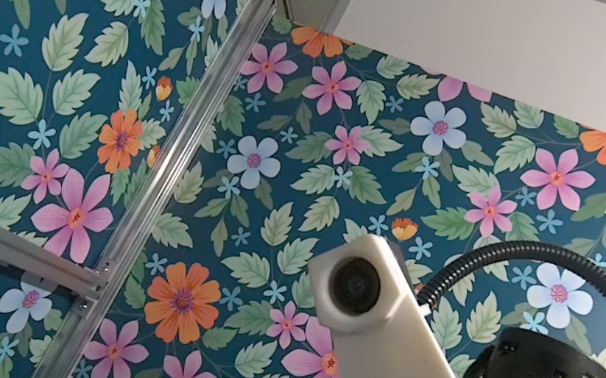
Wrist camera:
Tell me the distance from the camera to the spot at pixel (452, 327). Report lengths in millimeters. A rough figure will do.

675 mm

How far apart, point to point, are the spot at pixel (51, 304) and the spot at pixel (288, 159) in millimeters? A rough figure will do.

402 mm

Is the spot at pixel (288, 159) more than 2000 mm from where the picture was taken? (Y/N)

N

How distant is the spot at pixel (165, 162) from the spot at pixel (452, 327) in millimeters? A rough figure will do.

508 mm

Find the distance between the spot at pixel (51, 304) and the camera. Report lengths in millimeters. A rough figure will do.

706 mm

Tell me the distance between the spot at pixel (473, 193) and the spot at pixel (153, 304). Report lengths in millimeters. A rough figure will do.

519 mm

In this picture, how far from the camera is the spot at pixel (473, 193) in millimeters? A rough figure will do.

753 mm

